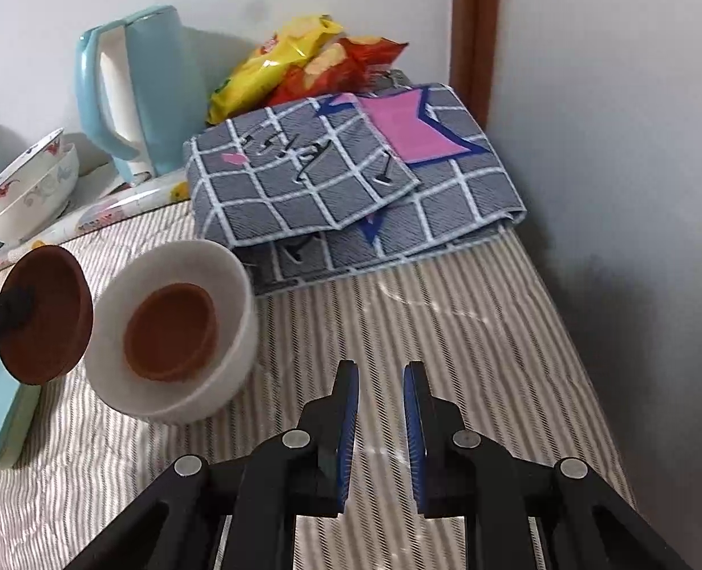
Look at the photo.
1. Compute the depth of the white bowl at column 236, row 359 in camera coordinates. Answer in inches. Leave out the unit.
6.8
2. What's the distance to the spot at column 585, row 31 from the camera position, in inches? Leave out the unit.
8.5
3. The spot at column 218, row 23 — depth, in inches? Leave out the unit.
14.2
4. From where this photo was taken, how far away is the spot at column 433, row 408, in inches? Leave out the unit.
3.5
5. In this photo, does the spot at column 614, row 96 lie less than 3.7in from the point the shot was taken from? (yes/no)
no
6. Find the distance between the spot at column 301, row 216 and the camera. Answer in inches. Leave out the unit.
10.2
